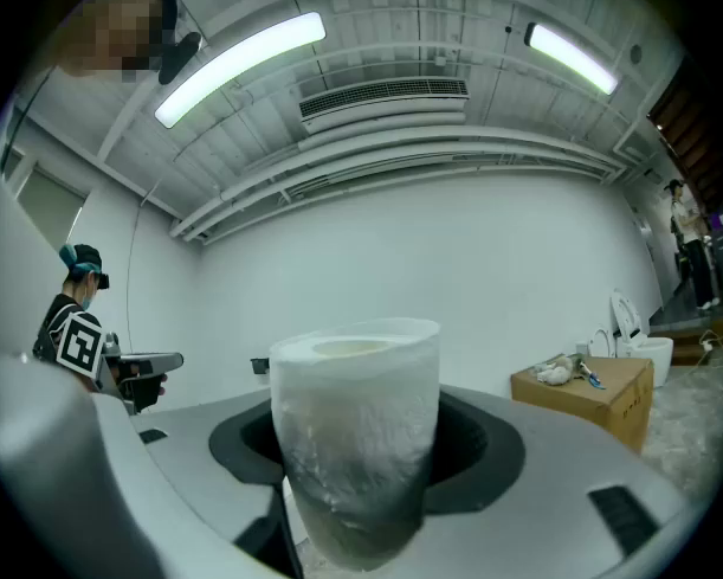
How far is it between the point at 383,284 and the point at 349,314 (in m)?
0.36

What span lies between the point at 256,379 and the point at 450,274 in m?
1.96

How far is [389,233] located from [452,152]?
1.06 metres

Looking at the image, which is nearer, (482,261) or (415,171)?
(482,261)

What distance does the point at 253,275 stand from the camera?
167.7cm

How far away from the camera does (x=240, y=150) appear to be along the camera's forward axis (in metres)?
1.26

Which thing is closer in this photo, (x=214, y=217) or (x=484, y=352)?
(x=484, y=352)

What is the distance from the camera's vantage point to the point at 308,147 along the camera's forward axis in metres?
1.21

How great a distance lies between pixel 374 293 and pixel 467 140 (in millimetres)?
1660

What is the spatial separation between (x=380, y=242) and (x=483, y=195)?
3.771 ft

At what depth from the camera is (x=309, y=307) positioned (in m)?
1.49

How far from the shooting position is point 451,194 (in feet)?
4.91

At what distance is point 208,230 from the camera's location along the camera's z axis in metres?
1.87

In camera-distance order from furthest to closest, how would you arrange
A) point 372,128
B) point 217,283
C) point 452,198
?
point 217,283 > point 452,198 > point 372,128

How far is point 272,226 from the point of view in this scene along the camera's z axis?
5.812 feet

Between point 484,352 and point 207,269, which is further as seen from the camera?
point 207,269

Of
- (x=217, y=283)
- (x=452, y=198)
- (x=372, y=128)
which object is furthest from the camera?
(x=217, y=283)

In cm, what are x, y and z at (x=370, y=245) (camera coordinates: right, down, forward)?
(8.2, -37.9, 151.5)

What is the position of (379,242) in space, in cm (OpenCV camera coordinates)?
(15.3, -40.9, 150.9)

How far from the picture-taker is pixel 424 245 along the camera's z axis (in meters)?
1.43

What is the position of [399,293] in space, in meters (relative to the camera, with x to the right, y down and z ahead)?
(0.297, 0.028, 1.381)

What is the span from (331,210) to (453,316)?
1465 mm

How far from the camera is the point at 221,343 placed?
1.58m
